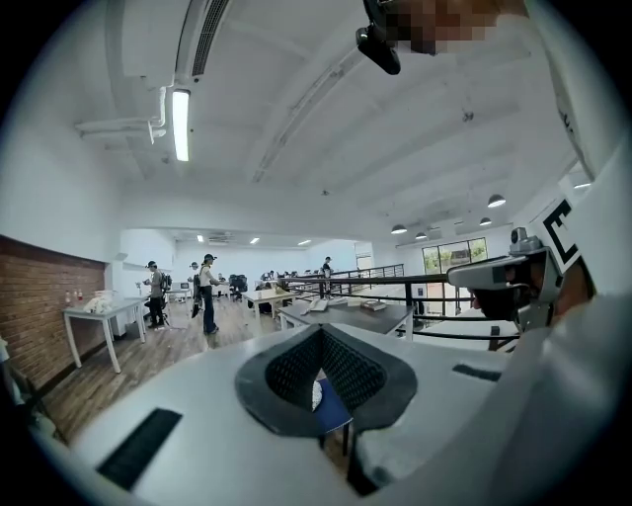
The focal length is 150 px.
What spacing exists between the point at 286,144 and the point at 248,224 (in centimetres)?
187.8

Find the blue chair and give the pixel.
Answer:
(330, 408)

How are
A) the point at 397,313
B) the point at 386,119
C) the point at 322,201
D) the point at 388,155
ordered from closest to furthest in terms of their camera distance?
the point at 397,313
the point at 386,119
the point at 388,155
the point at 322,201

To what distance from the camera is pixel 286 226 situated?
3808 mm

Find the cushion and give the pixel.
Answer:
(316, 393)

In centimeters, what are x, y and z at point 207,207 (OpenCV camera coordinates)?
(-228.3, -93.1, 265.2)

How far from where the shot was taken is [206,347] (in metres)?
1.83

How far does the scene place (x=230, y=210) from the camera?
295.8cm

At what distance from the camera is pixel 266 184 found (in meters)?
3.54

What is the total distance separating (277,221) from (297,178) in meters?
1.29

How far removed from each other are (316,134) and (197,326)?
481.8 centimetres

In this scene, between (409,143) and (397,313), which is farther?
(409,143)

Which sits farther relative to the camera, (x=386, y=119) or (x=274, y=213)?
(x=274, y=213)

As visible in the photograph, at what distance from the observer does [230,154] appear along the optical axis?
2.35 m

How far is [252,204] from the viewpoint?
3283 mm

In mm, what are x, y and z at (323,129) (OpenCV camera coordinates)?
(122, -2271, 2330)

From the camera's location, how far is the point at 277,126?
6.412 feet

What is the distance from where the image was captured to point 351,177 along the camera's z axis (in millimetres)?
3843

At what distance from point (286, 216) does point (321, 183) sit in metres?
1.41
